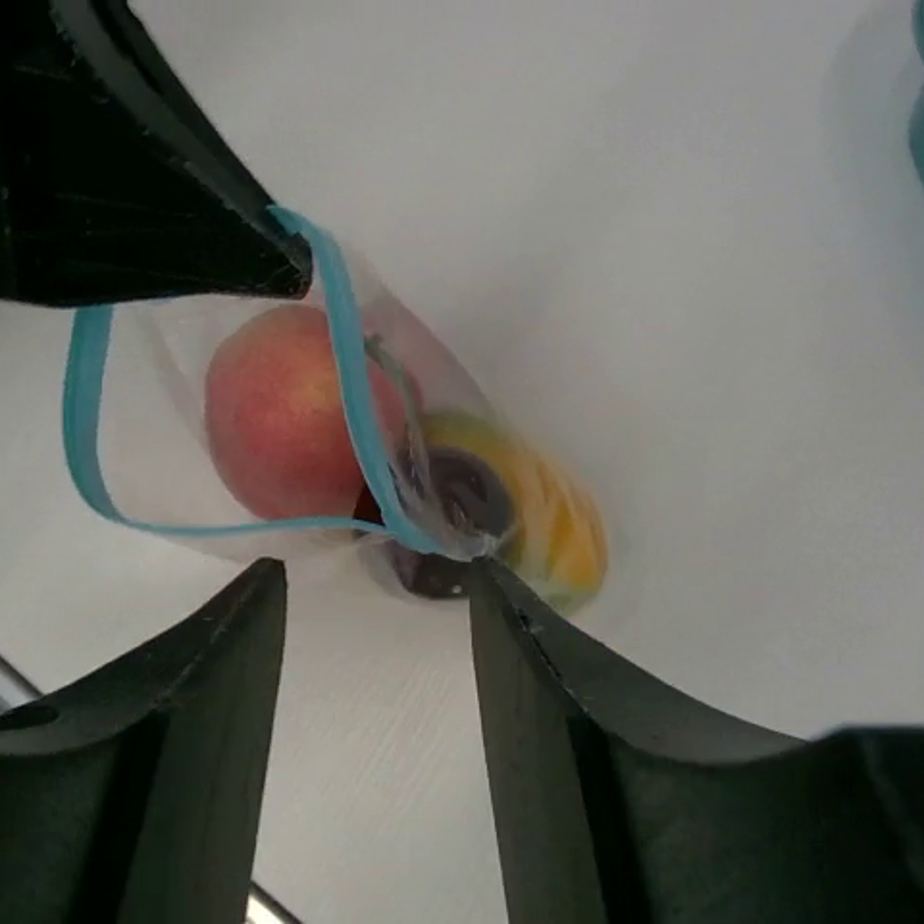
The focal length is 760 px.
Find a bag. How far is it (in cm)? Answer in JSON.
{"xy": [237, 428], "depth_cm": 24.8}
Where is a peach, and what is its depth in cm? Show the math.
Location: (276, 428)
Endpoints: (253, 318), (299, 517)
Apparent span = √((299 − 253)² + (517 − 318)²) = 204 px
Real span ≈ 7.0 cm
Depth = focal length × real span ÷ apparent span = 760 × 7.0 ÷ 204 = 26.1 cm
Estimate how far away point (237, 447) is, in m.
0.249
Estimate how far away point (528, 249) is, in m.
0.430
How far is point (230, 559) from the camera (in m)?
0.403
